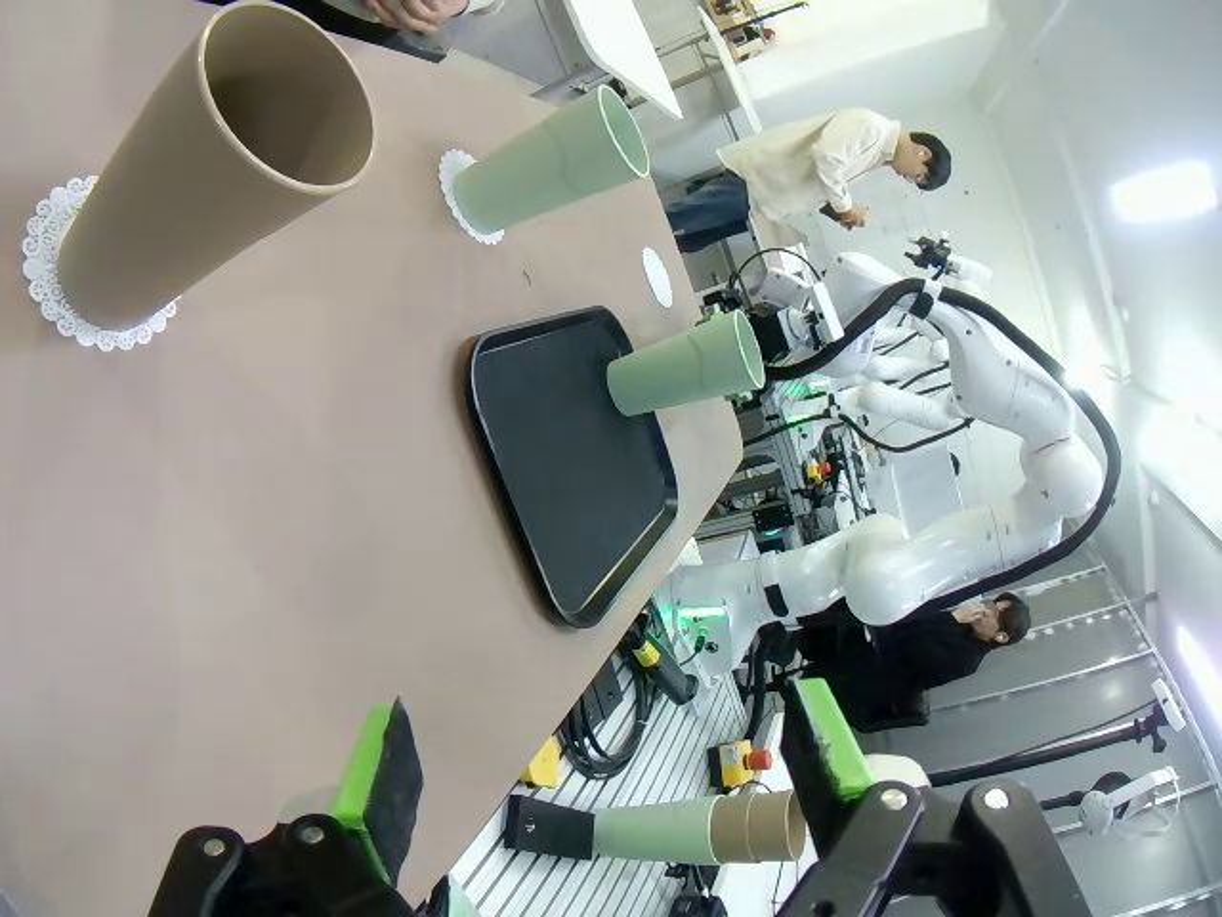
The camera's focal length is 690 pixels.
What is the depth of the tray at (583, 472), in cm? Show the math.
Actual span ≈ 26.0 cm
Edge pixels: (531, 324), (623, 583)
Apparent span = √((623 − 531)² + (583 − 324)²) = 275 px
Depth = focal length × actual span / apparent span = 690 × 26.0 / 275 = 65.2 cm
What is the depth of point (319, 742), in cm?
32.8
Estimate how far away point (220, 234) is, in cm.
21.6
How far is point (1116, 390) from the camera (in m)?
3.535
